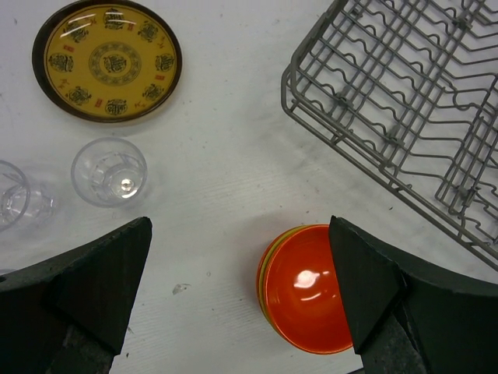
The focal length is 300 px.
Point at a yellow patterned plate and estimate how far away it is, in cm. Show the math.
Position in the image: (107, 56)
Edges: (33, 61), (181, 61)
Apparent size = 181 - 33 = 148 px
True size ≈ 15.0 cm
Distance = focal length × true size / apparent size = 300 × 15.0 / 148 = 30.4 cm
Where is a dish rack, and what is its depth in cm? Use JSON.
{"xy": [390, 79], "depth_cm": 41.1}
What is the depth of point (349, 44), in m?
0.41
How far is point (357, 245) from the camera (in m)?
0.11
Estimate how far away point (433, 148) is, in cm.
40.5
